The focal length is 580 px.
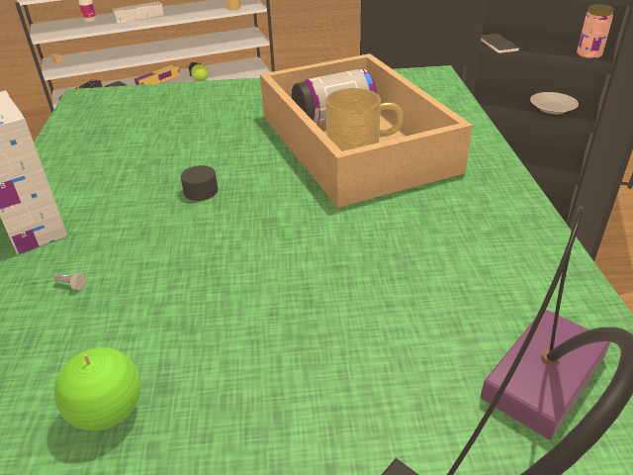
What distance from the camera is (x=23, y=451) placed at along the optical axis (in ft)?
1.62

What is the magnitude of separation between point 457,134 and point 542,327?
0.32 meters

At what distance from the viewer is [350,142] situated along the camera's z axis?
0.84 meters

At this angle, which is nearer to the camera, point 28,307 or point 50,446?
point 50,446

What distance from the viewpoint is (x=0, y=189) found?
656 mm

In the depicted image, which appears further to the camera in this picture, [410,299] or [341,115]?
[341,115]

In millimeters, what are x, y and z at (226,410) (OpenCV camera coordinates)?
(-80, 155, 520)

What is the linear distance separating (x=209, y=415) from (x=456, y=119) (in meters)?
0.51

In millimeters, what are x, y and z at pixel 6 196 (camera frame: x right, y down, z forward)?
(-355, -47, 664)

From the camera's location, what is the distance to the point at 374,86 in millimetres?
931

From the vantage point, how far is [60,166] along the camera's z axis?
87.3cm

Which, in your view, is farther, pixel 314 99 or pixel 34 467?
pixel 314 99

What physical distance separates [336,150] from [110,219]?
0.31m

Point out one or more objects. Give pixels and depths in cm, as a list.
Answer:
- bolt (73, 280): 64.1 cm
- box (24, 185): 67.0 cm
- cap (199, 183): 77.2 cm
- mug (357, 122): 82.4 cm

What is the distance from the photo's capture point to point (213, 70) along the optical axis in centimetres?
252.0

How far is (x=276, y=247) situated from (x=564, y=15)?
5.014 ft

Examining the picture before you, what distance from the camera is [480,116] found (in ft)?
3.17

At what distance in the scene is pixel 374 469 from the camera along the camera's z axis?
0.47 meters
